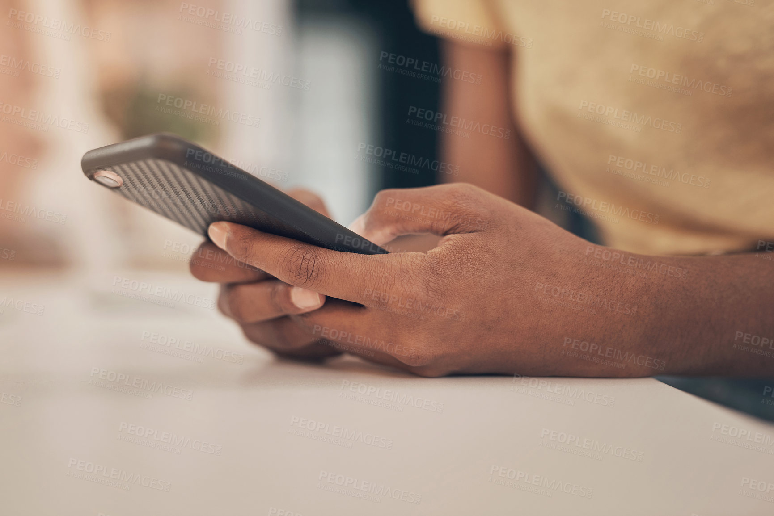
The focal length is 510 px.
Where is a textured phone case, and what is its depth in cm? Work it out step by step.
Position in the image: (211, 192)
Opposite edges: (88, 152), (385, 252)
Size in pixels = √((385 − 88)² + (252 − 152)²) = 313 px
Real size ≈ 11.5 cm
Depth = focal length × real size ÷ size in pixels = 510 × 11.5 ÷ 313 = 18.7 cm
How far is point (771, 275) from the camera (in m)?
0.246
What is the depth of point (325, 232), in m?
0.202
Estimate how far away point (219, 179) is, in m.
0.171
